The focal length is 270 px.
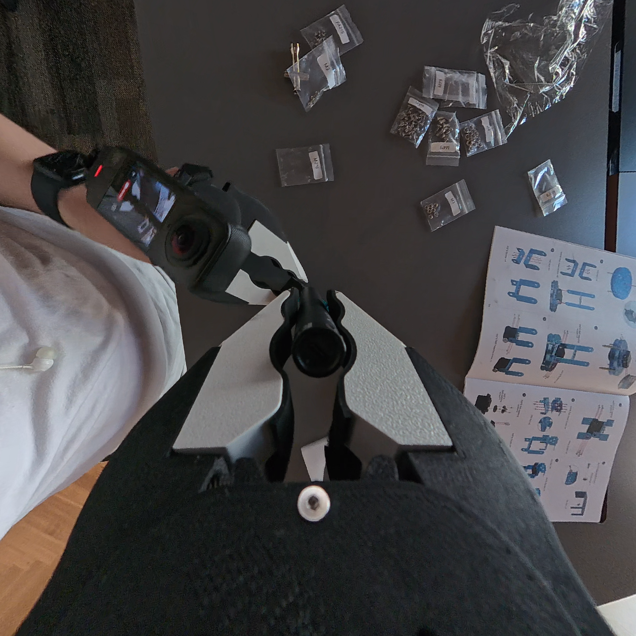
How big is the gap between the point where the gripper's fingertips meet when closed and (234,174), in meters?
0.224

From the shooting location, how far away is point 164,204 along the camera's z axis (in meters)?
0.144

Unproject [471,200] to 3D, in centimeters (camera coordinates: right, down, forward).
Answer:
(19.8, -15.1, 34.3)

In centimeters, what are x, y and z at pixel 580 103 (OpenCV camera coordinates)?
(34.7, -28.4, 35.4)

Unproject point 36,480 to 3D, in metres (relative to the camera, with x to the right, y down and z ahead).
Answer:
(-0.217, 0.125, 0.206)

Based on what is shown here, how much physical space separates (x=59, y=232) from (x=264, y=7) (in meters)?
0.317

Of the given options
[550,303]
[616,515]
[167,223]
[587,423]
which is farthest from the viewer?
[616,515]

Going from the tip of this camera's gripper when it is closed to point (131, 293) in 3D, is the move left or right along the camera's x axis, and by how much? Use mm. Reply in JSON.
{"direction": "left", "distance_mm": 204}

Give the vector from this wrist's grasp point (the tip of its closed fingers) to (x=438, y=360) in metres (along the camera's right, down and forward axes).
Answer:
(0.163, 0.071, 0.206)

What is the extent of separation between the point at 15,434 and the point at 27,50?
1784 mm

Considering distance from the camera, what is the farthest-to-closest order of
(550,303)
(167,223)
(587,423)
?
(587,423) → (550,303) → (167,223)

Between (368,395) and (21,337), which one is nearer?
(368,395)

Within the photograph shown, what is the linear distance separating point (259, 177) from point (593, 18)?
1.550ft

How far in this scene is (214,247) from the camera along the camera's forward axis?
131mm

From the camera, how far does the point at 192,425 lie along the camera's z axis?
0.225 ft

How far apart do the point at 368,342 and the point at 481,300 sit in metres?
0.333

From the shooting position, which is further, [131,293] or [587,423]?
[587,423]

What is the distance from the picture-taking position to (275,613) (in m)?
0.038

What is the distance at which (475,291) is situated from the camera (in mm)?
358

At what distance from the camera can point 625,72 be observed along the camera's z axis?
1.180 ft

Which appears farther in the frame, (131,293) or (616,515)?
(616,515)

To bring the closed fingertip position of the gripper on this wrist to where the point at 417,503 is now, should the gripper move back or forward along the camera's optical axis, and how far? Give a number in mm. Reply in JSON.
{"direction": "back", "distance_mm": 103}

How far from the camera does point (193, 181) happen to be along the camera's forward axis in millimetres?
186

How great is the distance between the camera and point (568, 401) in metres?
0.393

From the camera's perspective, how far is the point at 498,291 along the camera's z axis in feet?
1.174

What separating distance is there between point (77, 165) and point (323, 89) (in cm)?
25.4

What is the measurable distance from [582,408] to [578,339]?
0.111 meters
